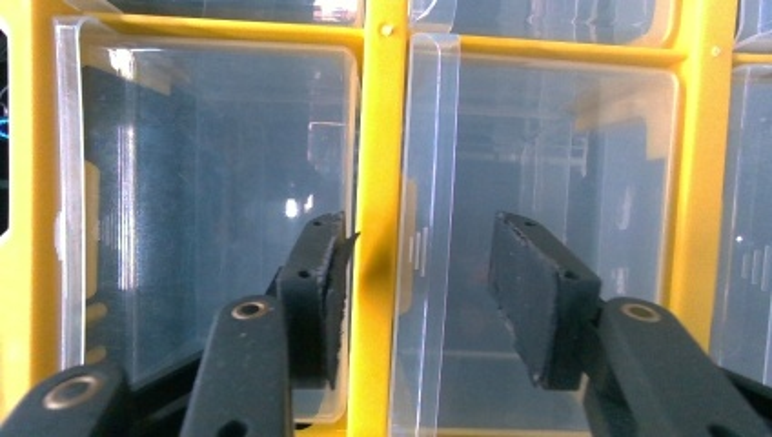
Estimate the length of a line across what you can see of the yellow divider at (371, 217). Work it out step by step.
Actual span ~ 1.1 cm
Opposite edges: (357, 217), (397, 219)
Span in pixels = sqrt((397 - 357)**2 + (219 - 217)**2) = 40 px
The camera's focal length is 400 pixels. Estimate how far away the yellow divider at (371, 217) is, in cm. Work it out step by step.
Distance = focal length * actual span / span in pixels = 400 * 1.1 / 40 = 11.0 cm
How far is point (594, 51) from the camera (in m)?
0.12
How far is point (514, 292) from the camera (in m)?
0.09
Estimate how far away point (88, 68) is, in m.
0.11
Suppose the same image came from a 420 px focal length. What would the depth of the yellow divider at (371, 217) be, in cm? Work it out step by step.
Distance = focal length * actual span / span in pixels = 420 * 1.1 / 40 = 11.6 cm
